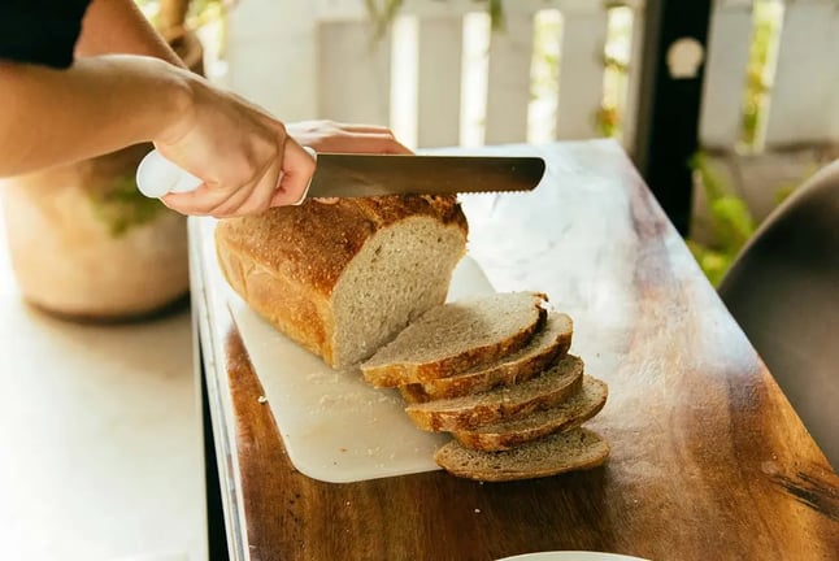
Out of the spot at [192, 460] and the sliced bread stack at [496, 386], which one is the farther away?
the spot at [192, 460]
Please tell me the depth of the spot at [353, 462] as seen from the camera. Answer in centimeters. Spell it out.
one hundred twenty-seven centimetres
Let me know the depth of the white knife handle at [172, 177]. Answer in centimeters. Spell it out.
one hundred twenty-three centimetres
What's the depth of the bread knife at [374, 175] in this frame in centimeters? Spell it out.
one hundred thirty-five centimetres
